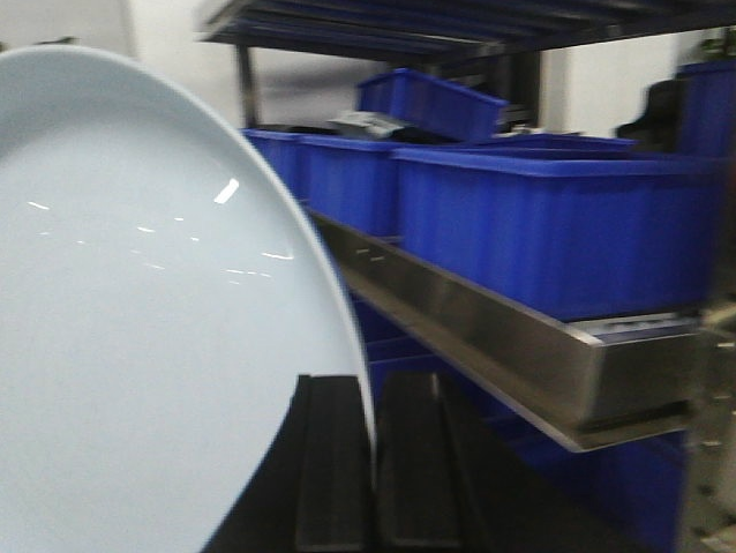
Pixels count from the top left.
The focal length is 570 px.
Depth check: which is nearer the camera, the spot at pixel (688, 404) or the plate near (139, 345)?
the plate near (139, 345)
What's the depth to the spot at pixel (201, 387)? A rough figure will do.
~15 centimeters
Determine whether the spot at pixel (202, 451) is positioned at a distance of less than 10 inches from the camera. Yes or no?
yes
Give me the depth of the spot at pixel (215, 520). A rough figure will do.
~16 centimeters
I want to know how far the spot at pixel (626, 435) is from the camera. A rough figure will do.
~52 centimeters
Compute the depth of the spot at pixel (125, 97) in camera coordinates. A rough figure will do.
~13 centimeters
